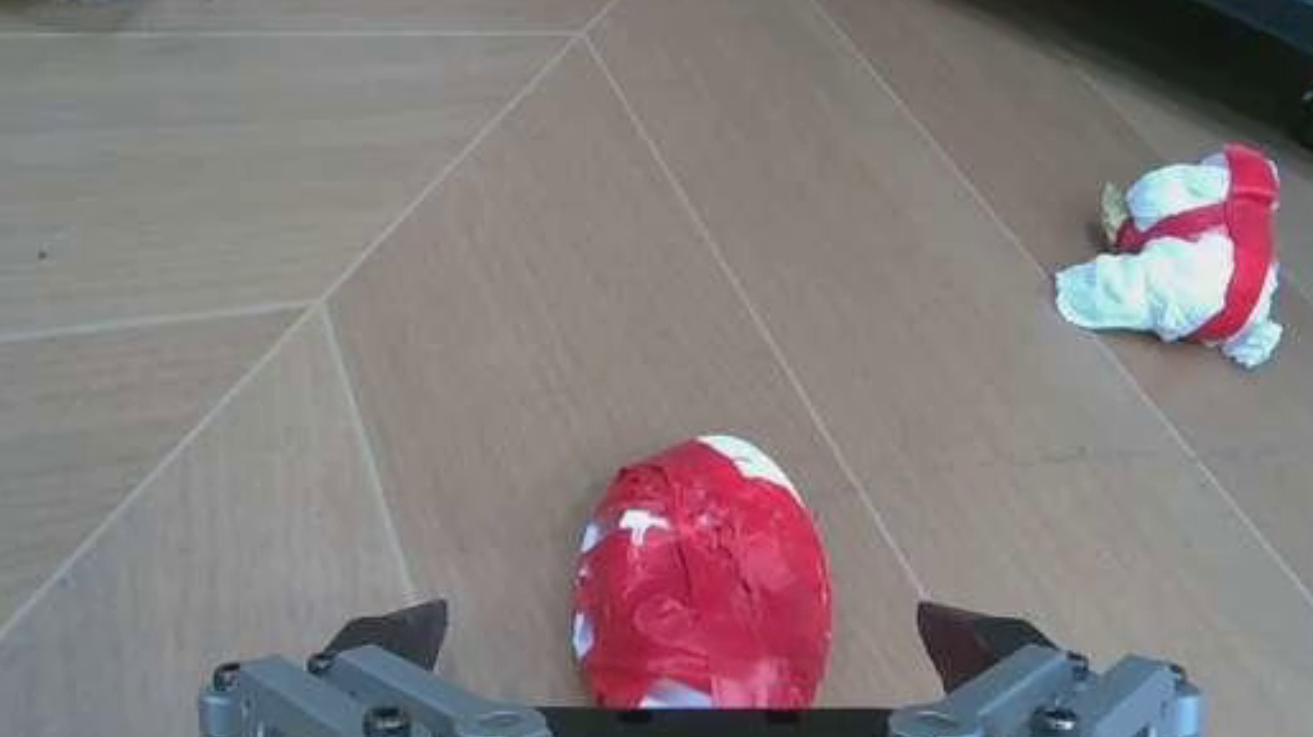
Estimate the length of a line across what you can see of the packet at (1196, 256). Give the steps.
True size ~ 6.8 cm
Edge pixels: (1091, 258), (1277, 255)
Size in the image = sqrt((1277 - 1091)**2 + (258 - 255)**2) = 186 px
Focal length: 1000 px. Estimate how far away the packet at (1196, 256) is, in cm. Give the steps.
Distance from the camera = focal length * true size / size in the image = 1000 * 6.8 / 186 = 36.6 cm
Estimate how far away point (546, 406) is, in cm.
30.5
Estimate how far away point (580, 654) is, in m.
0.246
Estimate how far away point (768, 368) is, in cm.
33.9
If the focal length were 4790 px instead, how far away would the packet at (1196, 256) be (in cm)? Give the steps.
Distance from the camera = focal length * true size / size in the image = 4790 * 6.8 / 186 = 175.1 cm
